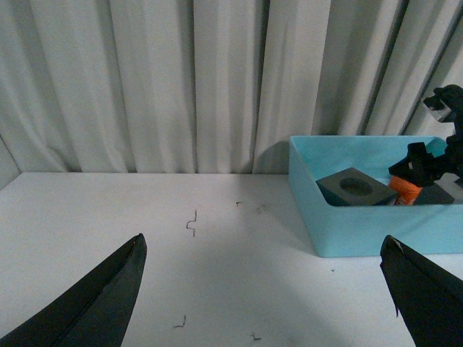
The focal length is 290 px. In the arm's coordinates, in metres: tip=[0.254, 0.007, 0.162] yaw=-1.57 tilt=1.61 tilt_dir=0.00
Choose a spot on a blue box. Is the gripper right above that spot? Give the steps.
Blue box: pixel (341, 230)
Spot straight below the gripper: below the image
Offset right in the image ~ 0.153 m
Offset up in the image ~ 0.238 m
Image right, in the arm's axes = (cos(yaw), sin(yaw)) = (cos(-1.57), sin(-1.57)) = (0.001, -1.000)
Image up, in the arm's axes = (-sin(yaw), cos(yaw)) = (1.000, 0.001)
Move = offset right * image right + offset up * image up = 0.153 * (0.001, -1.000) + 0.238 * (1.000, 0.001) = (0.238, -0.153) m
New position = tip + move = (0.254, 0.007) + (0.238, -0.153) = (0.492, -0.146) m
Distance to move = sqrt(0.238**2 + (-0.153)**2) = 0.283 m
Lined up (within 0.02 m)? 0.283 >= 0.02, so no
